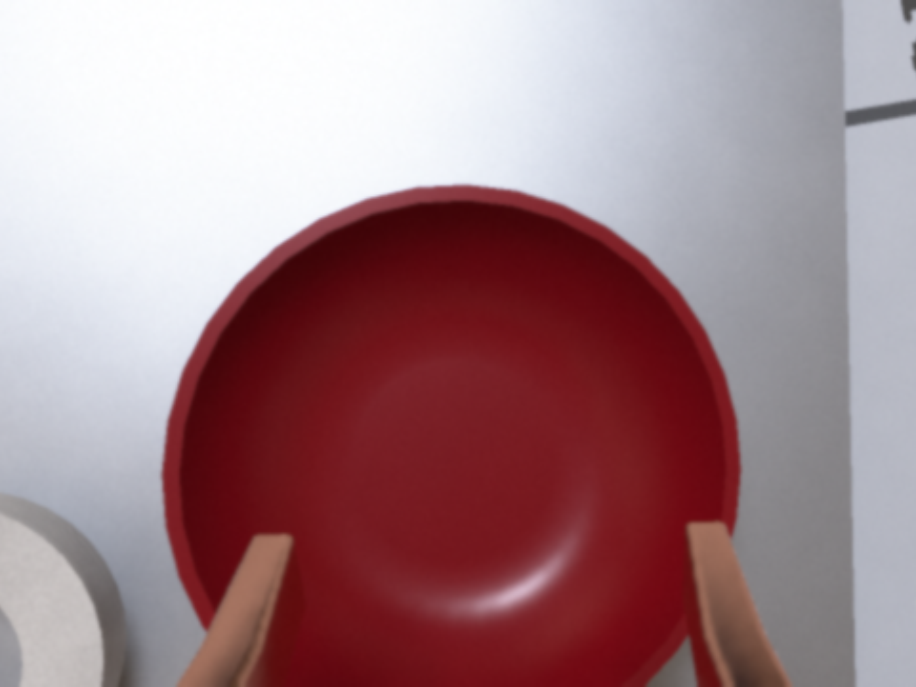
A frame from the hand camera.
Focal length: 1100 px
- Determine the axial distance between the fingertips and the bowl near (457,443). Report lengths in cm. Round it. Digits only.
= 8
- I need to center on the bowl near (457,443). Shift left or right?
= left
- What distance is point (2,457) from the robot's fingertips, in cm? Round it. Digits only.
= 13
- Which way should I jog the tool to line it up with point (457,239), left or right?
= left
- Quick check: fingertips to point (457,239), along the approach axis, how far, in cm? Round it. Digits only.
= 9
